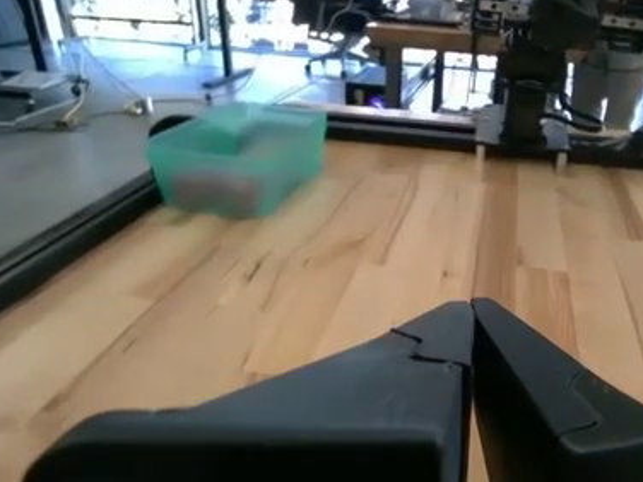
Operator: What's the camera's distance to pixel (166,45)?
Robot: About 4.84 meters
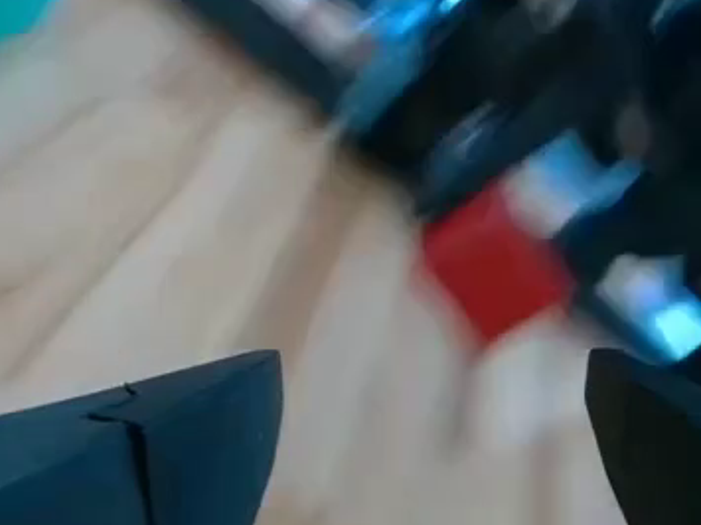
Operator: What's the camera's distance to pixel (690,389)?
Robot: About 0.09 meters
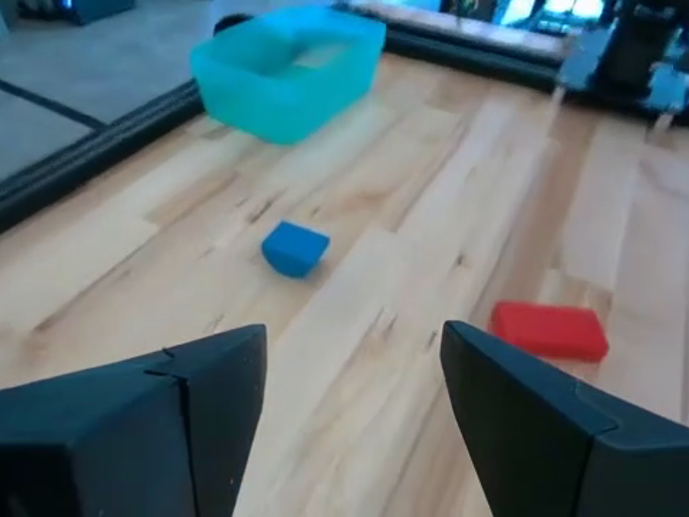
Operator: What's the camera's distance to pixel (83,58)?
Robot: About 2.63 meters
